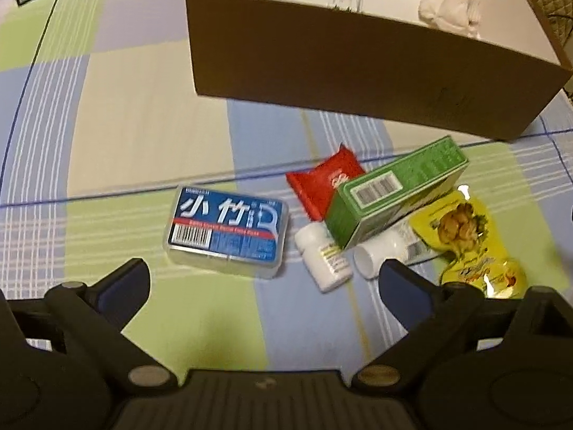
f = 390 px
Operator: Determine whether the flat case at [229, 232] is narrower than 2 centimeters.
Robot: No.
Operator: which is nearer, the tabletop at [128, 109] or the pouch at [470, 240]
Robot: It's the pouch.
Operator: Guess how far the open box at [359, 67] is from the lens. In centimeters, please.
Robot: The camera is 30.6 centimeters from the open box at [359, 67].
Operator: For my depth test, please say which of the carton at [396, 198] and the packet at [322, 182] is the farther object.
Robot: I'd go with the packet.
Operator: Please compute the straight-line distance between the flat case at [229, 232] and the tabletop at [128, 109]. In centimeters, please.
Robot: That's roughly 16.5 centimeters.
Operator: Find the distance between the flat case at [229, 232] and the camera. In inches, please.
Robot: Close to 10.6 inches.
